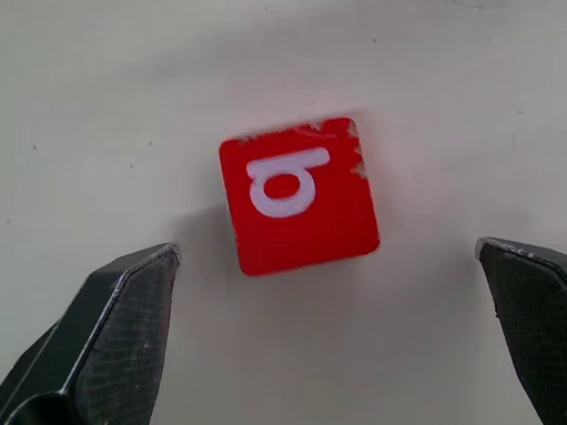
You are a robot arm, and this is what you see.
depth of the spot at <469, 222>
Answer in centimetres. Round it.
Approximately 11 centimeters.
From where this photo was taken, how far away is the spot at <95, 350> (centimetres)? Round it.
Approximately 6 centimeters.
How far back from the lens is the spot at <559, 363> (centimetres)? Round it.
Approximately 7 centimeters.
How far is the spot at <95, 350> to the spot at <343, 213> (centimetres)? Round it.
Approximately 6 centimeters.
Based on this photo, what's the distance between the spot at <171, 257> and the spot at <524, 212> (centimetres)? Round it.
Approximately 9 centimeters.
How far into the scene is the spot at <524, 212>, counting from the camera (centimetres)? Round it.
Approximately 11 centimeters.
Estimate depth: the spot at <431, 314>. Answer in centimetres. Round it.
Approximately 10 centimeters.
